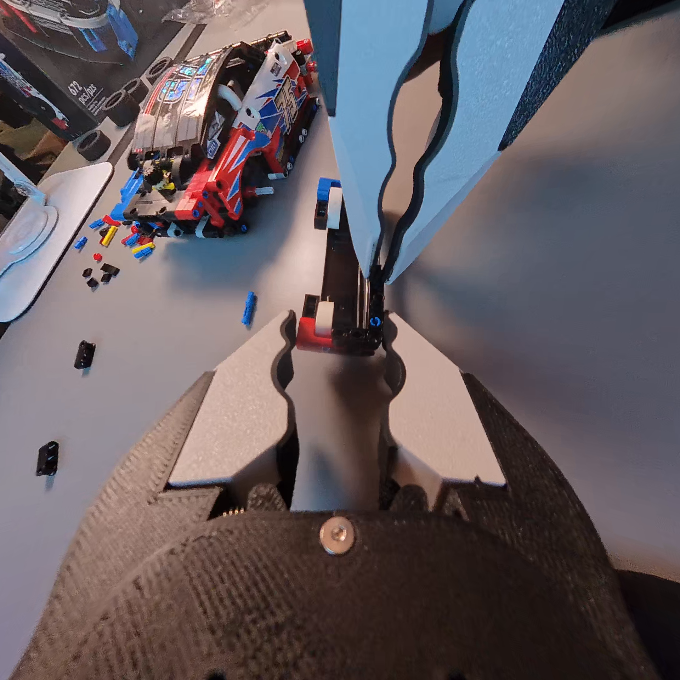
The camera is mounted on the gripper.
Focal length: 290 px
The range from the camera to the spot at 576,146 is 167 mm.
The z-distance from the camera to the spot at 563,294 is 140 mm.
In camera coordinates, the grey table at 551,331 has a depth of 136 mm.
